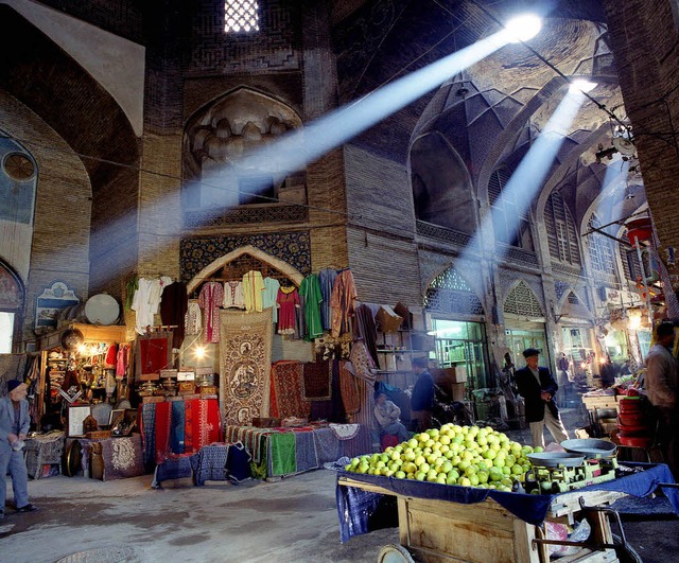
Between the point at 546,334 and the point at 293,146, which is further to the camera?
the point at 546,334

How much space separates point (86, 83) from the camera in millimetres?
10844

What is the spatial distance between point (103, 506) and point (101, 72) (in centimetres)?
927

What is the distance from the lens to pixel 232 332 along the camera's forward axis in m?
9.71

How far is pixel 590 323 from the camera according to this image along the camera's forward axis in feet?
61.1

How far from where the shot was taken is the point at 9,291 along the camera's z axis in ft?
36.8

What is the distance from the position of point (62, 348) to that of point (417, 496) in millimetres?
9279

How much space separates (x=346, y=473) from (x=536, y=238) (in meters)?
15.2

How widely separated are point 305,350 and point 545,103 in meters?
10.8

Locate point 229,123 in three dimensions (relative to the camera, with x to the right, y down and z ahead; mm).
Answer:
(-2714, -3907, 11734)

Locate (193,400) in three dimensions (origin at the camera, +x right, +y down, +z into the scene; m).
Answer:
(-2.58, 2.10, 8.38)

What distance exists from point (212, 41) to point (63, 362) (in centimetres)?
821

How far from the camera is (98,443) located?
7.63m

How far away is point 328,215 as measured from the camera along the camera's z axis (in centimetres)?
1062

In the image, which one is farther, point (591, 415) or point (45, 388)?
point (45, 388)

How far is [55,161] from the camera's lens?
40.4 ft

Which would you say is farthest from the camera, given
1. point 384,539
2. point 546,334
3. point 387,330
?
point 546,334

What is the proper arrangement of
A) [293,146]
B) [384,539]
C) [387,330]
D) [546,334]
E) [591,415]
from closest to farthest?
1. [384,539]
2. [591,415]
3. [387,330]
4. [293,146]
5. [546,334]

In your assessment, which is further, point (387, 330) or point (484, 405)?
point (484, 405)

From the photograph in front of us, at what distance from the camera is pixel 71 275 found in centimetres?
1198

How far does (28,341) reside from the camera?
1102cm

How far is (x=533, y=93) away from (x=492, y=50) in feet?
8.51

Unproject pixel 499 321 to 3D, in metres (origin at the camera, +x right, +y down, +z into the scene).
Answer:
(4.68, 1.18, 13.93)
